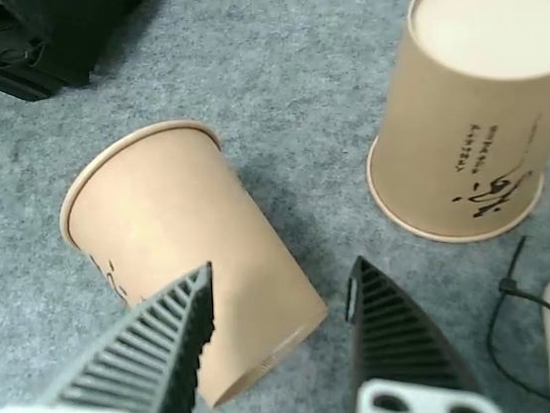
**Question:** What is the distance between the camera and the surface at [512, 216]? Report lengths in cm. Round it. Just the number.
**Answer:** 19

**Question:** Give me the direct distance from the surface at [312, 166] to the surface at [509, 265]. Report lengths in cm. Round it. Just the number.
**Answer:** 10

**Question:** How far into the scene is the surface at [430, 259], counting from the camera? Report lengths in cm. Round it. Just the number.
**Answer:** 20

**Question:** Which of the surface at [312, 166] and the surface at [521, 196] is at the front, depth-wise?
**Answer:** surface at [521, 196]

**Question:** Which of the surface at [509, 265] and the surface at [311, 69] is the camera farther from?
**Answer:** surface at [311, 69]

**Question:** What's the depth of the surface at [89, 395] in this frame? Report lengths in cm. Round it. Just the number.
**Answer:** 8

